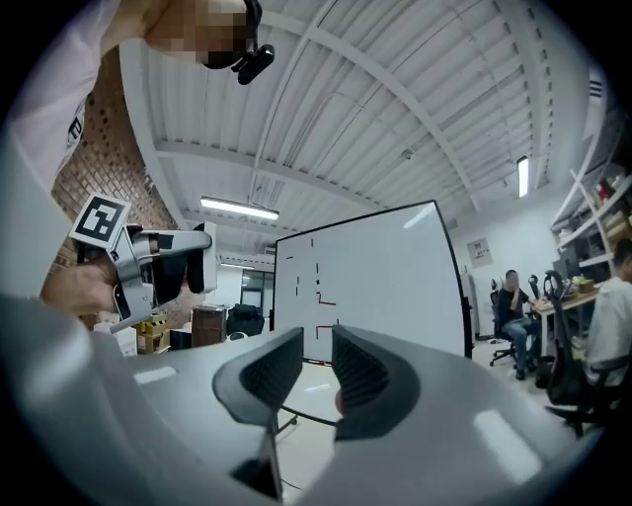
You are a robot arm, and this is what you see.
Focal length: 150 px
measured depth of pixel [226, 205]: 189.5 centimetres
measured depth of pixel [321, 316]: 87.5 centimetres
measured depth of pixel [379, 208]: 272.5 centimetres
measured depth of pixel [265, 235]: 380.6 centimetres
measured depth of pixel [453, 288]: 57.8 centimetres
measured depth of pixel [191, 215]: 259.4 centimetres
